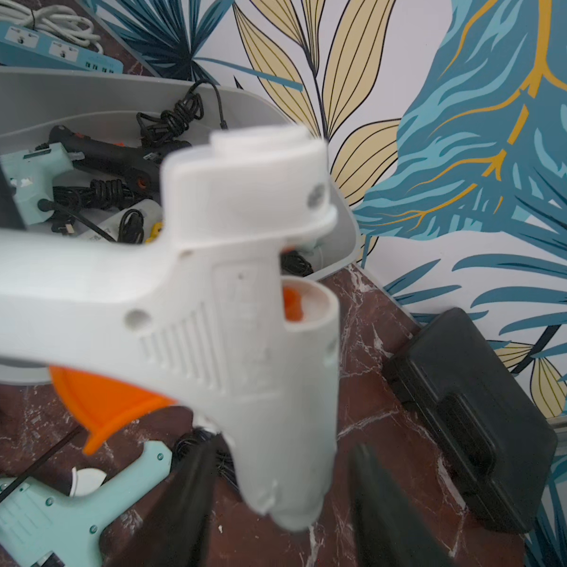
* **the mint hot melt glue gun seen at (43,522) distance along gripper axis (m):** 0.072
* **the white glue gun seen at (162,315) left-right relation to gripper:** left
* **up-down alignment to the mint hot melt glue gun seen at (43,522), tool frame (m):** down 0.169
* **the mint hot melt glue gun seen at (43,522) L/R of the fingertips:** left
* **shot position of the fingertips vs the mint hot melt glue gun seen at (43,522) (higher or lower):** higher
